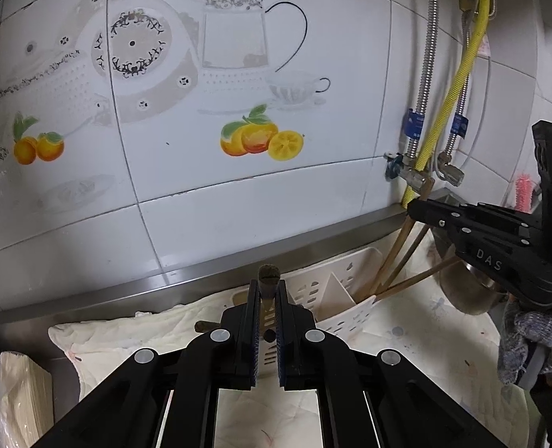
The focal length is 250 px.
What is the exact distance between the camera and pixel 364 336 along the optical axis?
0.349m

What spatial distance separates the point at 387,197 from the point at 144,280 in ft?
1.400

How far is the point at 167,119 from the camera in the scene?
201 mm

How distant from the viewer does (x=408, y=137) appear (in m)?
0.346

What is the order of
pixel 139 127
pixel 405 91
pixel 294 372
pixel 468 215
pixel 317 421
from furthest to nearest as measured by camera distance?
1. pixel 405 91
2. pixel 317 421
3. pixel 139 127
4. pixel 468 215
5. pixel 294 372

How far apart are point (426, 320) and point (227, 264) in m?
0.363

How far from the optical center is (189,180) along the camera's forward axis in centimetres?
24.9

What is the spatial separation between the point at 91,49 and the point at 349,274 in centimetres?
39.1

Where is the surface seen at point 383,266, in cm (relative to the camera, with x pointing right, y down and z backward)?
(13.4, 5.3, -28.4)

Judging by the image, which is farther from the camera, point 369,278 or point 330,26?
point 369,278

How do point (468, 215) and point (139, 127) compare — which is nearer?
point (468, 215)

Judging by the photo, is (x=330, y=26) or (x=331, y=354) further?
(x=330, y=26)

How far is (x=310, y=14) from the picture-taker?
0.617 ft

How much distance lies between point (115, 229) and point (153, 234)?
48mm

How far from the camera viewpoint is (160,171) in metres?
0.228

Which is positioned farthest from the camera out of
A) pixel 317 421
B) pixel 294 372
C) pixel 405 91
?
pixel 405 91

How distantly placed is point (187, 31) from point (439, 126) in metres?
0.399

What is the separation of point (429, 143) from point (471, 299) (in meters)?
0.299

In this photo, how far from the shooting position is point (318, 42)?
212 mm

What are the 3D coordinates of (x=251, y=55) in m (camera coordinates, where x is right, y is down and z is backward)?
(-0.022, -0.163, -0.197)

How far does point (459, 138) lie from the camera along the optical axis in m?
0.441

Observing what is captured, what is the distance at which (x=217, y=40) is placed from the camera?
0.175 m

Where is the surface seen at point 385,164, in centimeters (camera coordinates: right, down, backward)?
(18.2, -9.9, -37.3)
